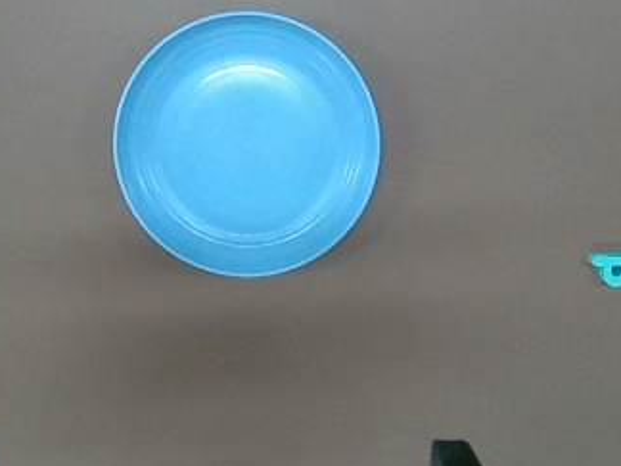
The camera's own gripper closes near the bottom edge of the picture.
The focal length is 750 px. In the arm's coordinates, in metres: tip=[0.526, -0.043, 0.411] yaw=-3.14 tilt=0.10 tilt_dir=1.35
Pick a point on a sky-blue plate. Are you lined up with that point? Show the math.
Sky-blue plate: at (250, 142)
Going straight down, the gripper lands at: (258, 161)
Gap right in the image ≈ -0.006 m
Gap up in the image ≈ 0.014 m
Image right, in the arm's axes = (cos(yaw), sin(yaw)) = (cos(-3.14), sin(-3.14)) = (-1.000, -0.002)
Image up, in the arm's axes = (-sin(yaw), cos(yaw)) = (0.002, -1.000)
Move = gap right * image right + gap up * image up = -0.006 * (-1.000, -0.002) + 0.014 * (0.002, -1.000) = (0.006, -0.014) m
Goal = tip + move = (0.526, -0.043) + (0.006, -0.014) = (0.532, -0.057) m
Distance to move = sqrt(0.006^2 + (-0.014)^2) = 0.015 m
Lined up (within 0.02 m)? 0.015 < 0.02, so yes
